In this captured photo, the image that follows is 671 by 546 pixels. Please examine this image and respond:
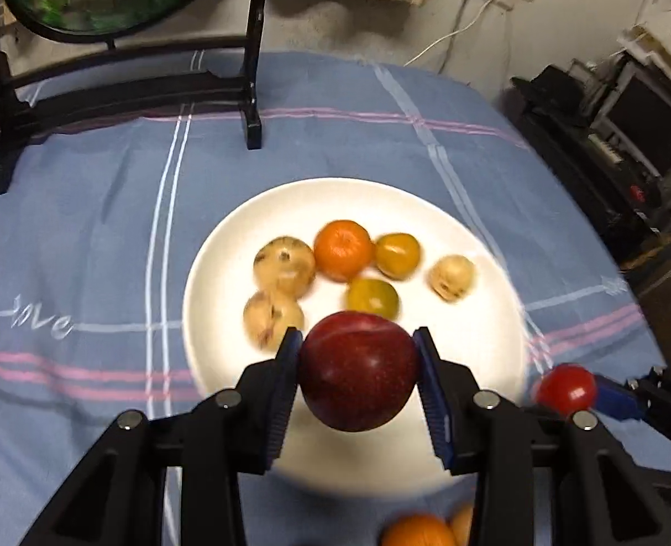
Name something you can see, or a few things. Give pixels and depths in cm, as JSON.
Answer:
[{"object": "dark red apple", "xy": [357, 369], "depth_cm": 9.9}, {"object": "blue striped cloth", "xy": [79, 240], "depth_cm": 23.8}, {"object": "white plate", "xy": [224, 251], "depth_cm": 24.0}]

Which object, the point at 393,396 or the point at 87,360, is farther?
the point at 87,360

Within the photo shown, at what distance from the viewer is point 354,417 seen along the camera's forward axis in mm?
103

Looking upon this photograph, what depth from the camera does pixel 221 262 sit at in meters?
0.237

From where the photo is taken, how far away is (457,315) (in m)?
0.273

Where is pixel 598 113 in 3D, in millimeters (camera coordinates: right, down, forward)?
(1149, -678, 1027)

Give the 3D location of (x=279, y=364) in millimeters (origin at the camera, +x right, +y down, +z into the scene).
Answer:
(-17, 28, 99)

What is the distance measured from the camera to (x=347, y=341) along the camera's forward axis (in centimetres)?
10.2

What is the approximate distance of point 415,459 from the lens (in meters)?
0.192

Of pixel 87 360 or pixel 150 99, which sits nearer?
pixel 87 360

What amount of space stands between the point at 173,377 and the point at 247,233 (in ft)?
0.399

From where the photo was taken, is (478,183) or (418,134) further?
(418,134)

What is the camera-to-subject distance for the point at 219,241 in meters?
0.238

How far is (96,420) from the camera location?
17.3 centimetres

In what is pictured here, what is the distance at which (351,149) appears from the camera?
0.370m

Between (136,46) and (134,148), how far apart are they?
0.120 meters

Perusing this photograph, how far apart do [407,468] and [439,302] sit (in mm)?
143

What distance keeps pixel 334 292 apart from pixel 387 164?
0.586 ft
